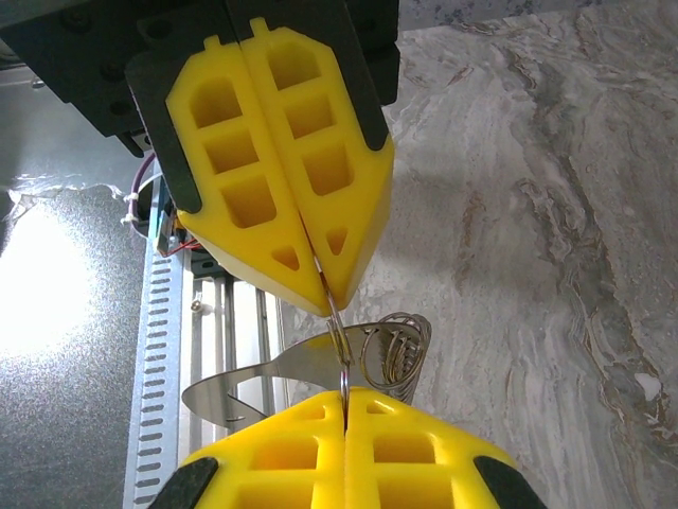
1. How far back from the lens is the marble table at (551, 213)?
Roughly 42.2 centimetres.
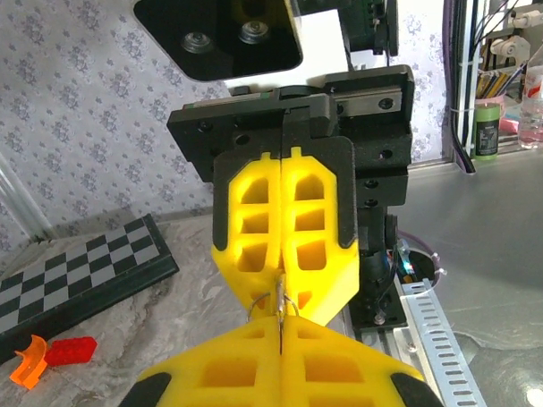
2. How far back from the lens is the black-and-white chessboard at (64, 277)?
Roughly 62.8 centimetres.
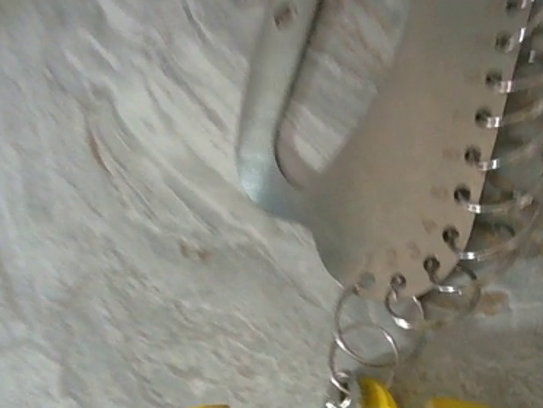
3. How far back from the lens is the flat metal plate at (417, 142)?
Roughly 15.0 centimetres.
